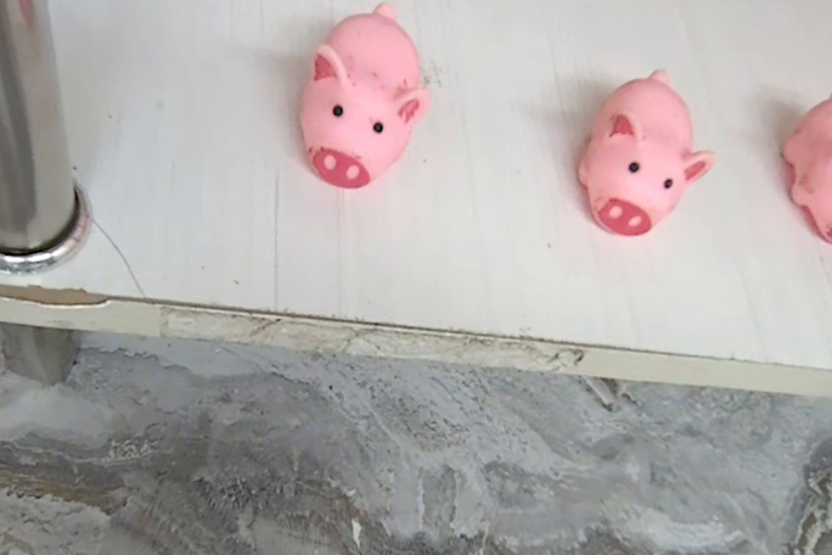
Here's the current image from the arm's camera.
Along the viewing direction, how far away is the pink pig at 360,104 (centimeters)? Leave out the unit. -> 21.2
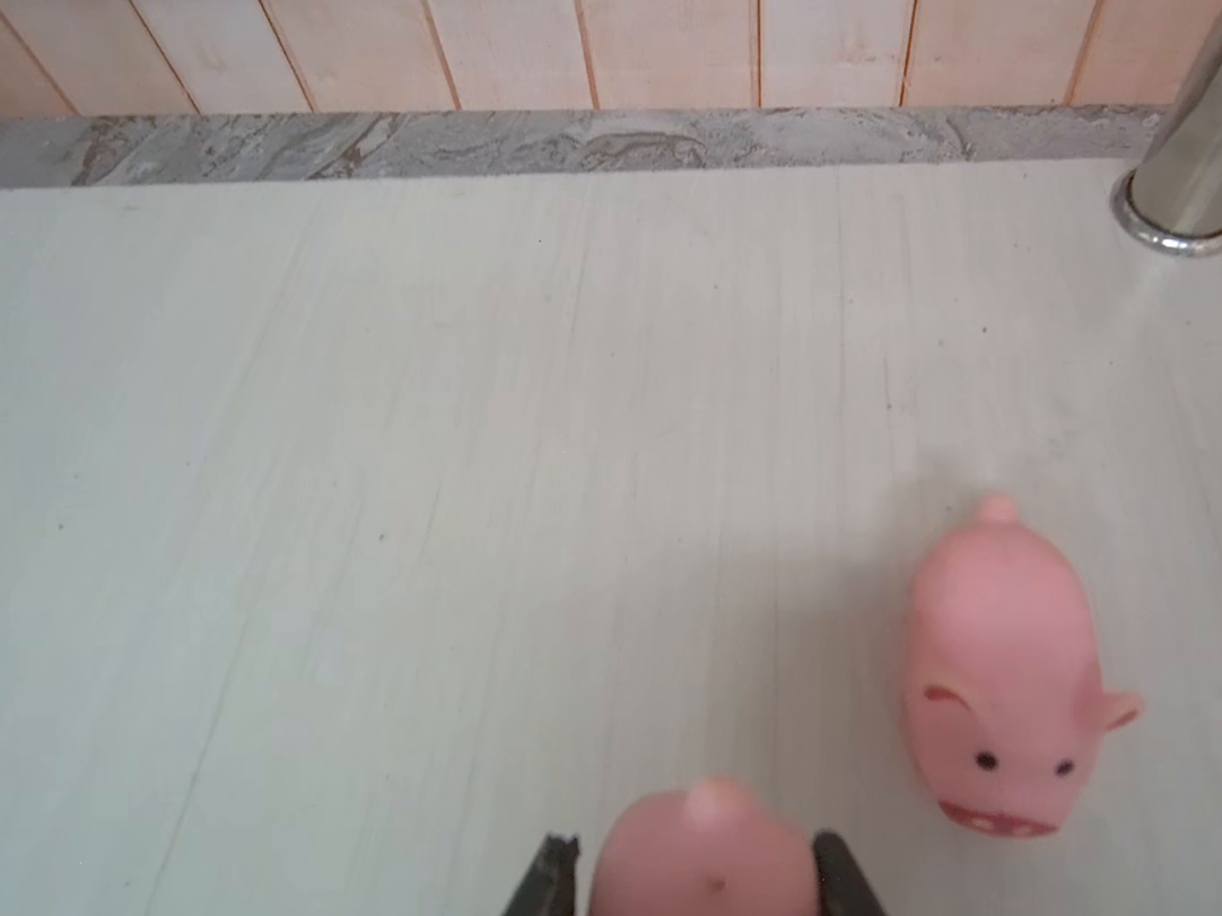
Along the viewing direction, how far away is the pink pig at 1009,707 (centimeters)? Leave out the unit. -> 11.8
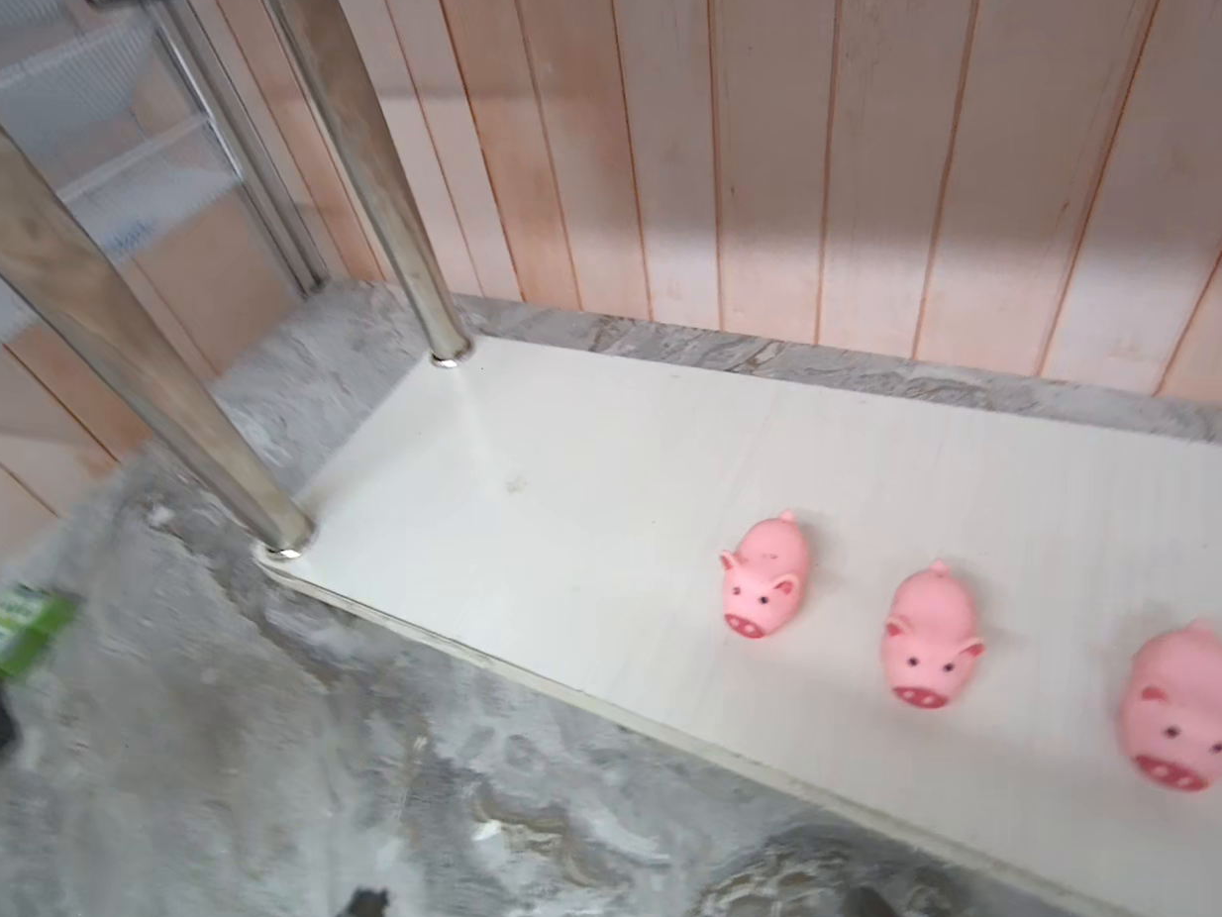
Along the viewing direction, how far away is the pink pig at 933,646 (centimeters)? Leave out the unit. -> 23.4
